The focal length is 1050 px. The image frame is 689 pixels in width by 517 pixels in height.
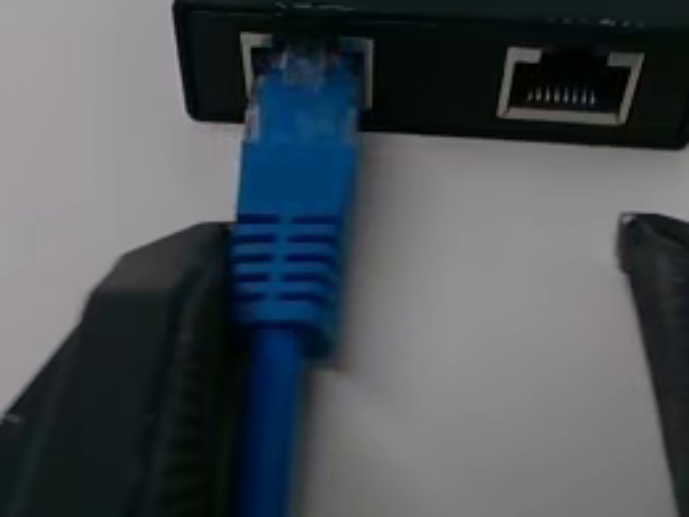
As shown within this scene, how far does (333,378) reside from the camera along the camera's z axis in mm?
102

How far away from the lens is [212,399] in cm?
8.7

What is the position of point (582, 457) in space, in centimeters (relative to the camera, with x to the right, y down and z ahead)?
(2.2, 1.8, 9.8)

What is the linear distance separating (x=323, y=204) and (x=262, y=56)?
0.066 ft

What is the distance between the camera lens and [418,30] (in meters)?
0.106

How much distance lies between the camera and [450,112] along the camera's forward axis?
4.55 inches

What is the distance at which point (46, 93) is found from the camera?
0.413ft

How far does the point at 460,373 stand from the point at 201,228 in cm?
2.9

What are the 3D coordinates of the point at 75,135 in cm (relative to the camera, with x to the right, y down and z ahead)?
(-3.2, -1.5, 12.2)

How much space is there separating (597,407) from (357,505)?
25 millimetres

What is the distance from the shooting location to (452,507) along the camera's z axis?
0.096 metres

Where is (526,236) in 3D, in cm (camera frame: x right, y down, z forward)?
(2.0, -0.3, 11.3)

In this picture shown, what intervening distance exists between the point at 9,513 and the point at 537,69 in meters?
0.071

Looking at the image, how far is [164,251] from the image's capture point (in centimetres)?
9.5

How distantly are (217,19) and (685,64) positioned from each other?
49 mm

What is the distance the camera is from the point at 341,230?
103 mm

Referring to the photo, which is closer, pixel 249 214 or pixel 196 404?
pixel 196 404

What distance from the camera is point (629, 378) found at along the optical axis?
0.342ft

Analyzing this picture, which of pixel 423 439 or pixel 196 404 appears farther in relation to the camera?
pixel 423 439

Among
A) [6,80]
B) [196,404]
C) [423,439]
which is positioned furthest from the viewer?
[6,80]

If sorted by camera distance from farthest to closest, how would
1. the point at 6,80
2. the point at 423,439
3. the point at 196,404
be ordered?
the point at 6,80
the point at 423,439
the point at 196,404
